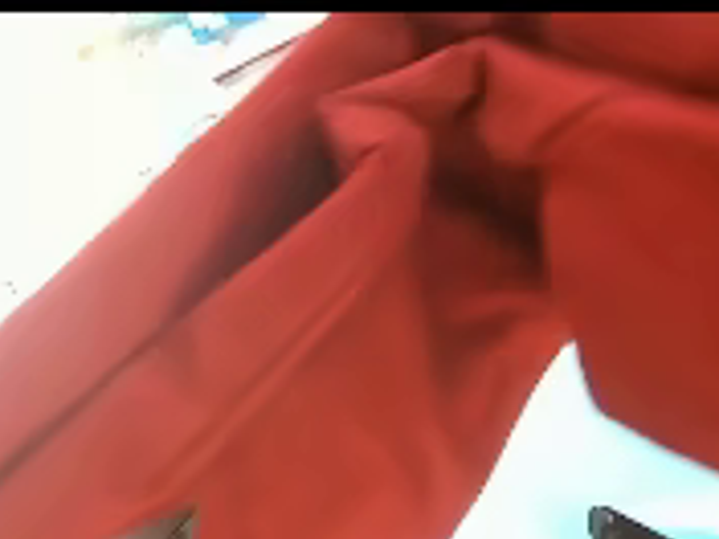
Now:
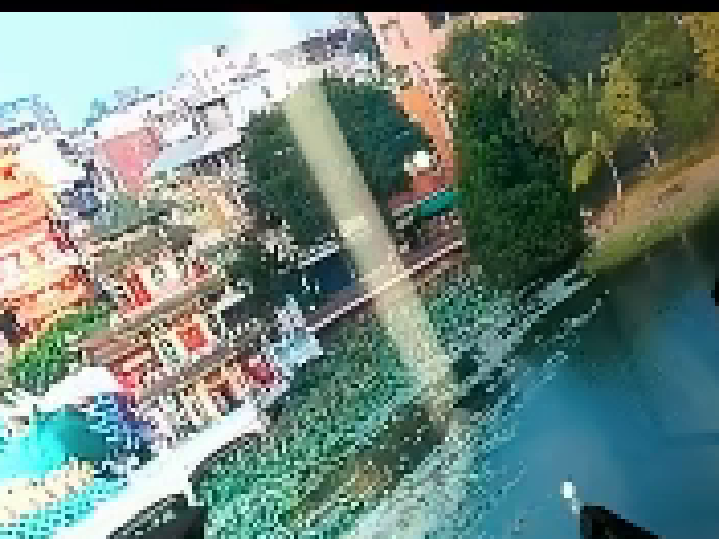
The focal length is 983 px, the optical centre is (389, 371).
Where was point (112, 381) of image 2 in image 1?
out of view
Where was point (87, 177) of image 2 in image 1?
out of view
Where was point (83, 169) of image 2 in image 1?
out of view
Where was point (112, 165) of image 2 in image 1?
out of view
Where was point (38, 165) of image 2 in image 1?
out of view
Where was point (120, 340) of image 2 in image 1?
out of view
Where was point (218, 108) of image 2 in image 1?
out of view
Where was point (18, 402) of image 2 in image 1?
out of view
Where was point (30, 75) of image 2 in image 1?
out of view
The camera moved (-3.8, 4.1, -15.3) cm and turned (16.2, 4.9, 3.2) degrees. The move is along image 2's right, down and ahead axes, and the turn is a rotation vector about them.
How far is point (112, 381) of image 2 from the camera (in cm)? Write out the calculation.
In image 1: out of view, so can't triangulate
Depth by eye ≈ 38.9 cm
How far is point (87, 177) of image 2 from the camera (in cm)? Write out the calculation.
In image 1: out of view, so can't triangulate
Depth by eye ≈ 39.5 cm
